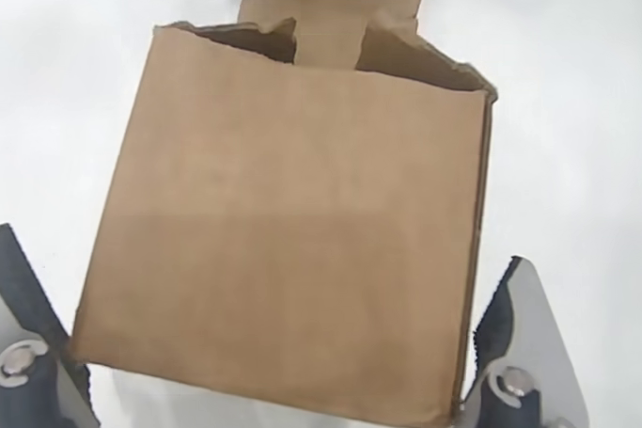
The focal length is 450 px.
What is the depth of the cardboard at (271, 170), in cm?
10.3
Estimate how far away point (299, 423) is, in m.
0.16
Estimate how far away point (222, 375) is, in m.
0.10
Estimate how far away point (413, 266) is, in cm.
9.5
